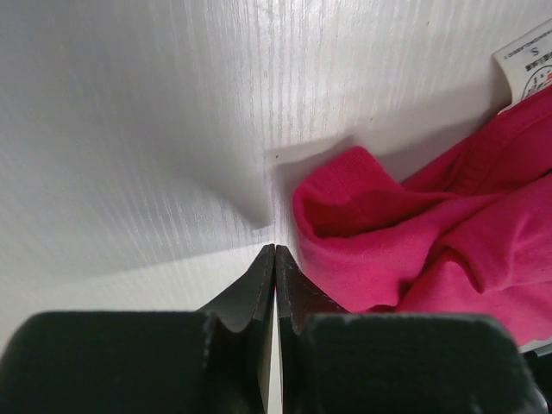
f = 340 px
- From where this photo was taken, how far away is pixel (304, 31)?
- It's about 4.0 inches away.
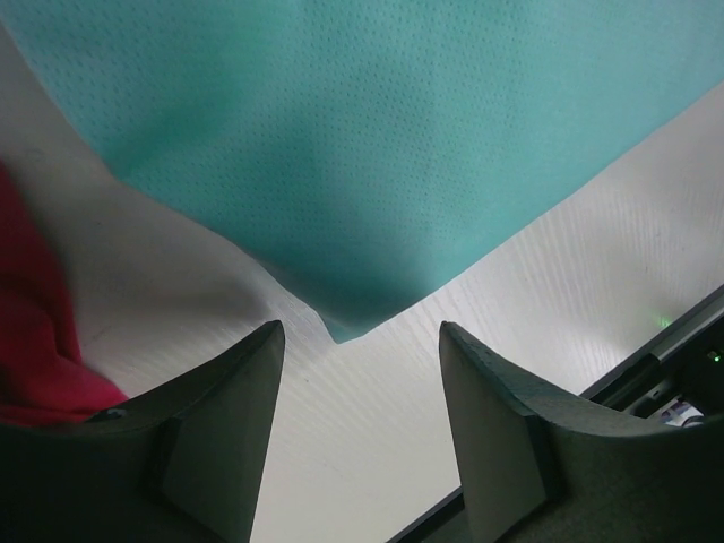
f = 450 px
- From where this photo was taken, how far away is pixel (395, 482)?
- It's about 10.5 inches away.
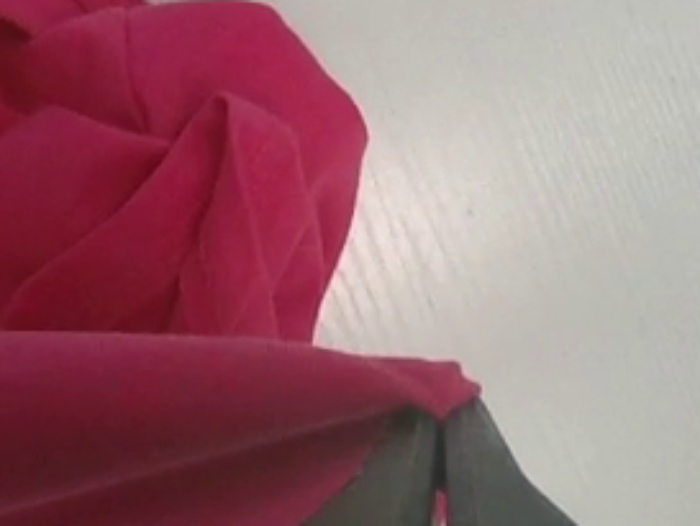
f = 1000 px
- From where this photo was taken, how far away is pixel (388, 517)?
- It's about 3.8 inches away.
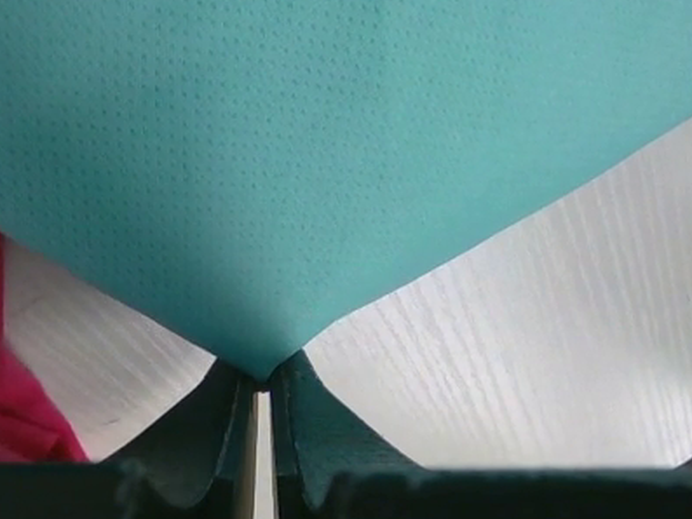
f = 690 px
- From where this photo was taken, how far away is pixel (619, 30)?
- It's about 5.4 inches away.
